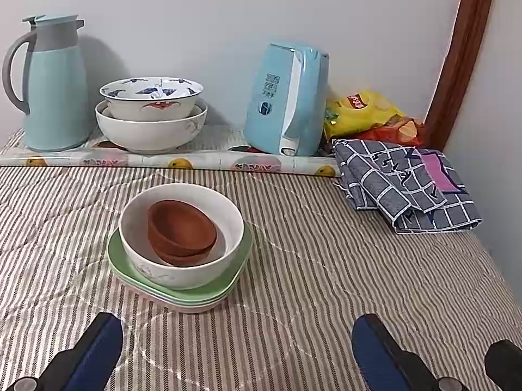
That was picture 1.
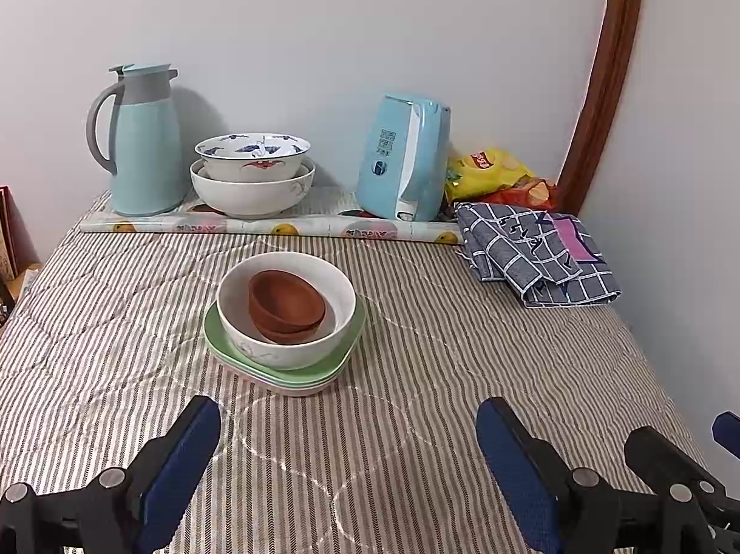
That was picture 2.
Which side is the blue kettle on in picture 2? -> left
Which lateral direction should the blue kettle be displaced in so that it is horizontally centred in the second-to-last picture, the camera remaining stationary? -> right
